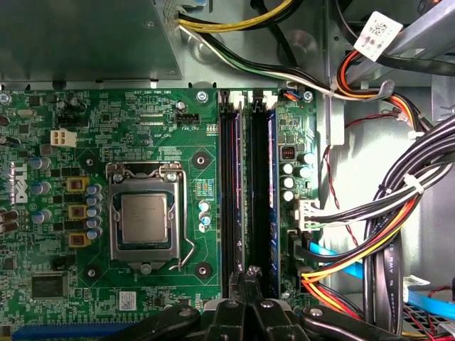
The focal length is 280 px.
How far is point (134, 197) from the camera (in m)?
0.186
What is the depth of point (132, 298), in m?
0.190
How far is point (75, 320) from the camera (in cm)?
18.8
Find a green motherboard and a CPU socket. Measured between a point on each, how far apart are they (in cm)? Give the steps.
Green motherboard: at (86, 121), depth ≈ 18.9 cm
CPU socket: at (143, 217), depth ≈ 18.6 cm
Offset in the image plane ≈ 7.6 cm
Depth offset = 18.9 - 18.6 = 0.3 cm
Distance = sqrt(offset in the image plane^2 + depth offset^2) = sqrt(7.6^2 + 0.3^2) = 7.6 cm
